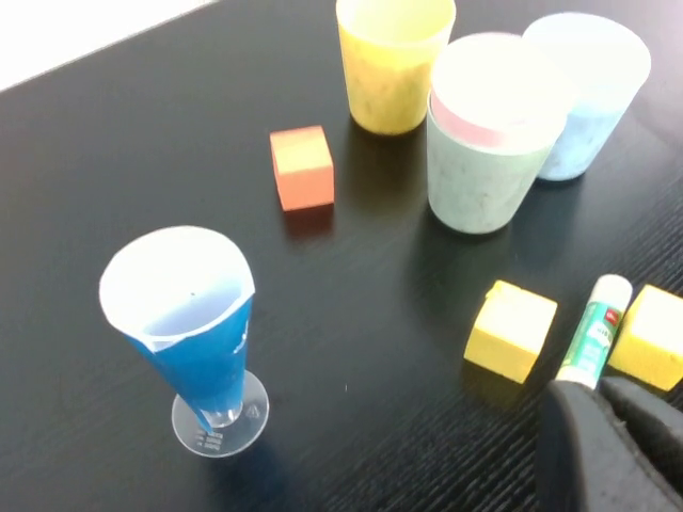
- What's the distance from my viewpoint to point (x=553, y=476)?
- About 0.107 m
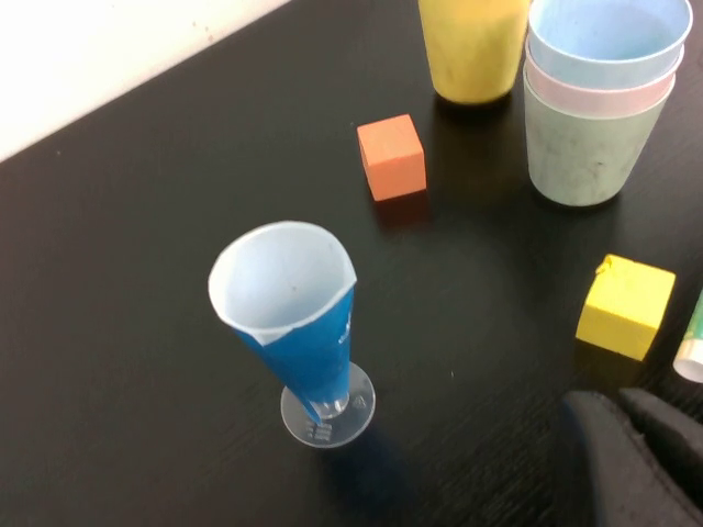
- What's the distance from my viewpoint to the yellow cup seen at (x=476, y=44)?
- About 0.442 m
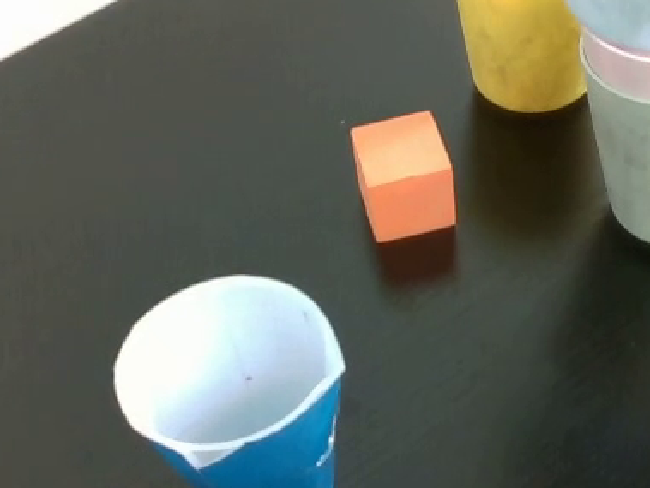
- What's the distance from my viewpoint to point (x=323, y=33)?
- About 0.586 m
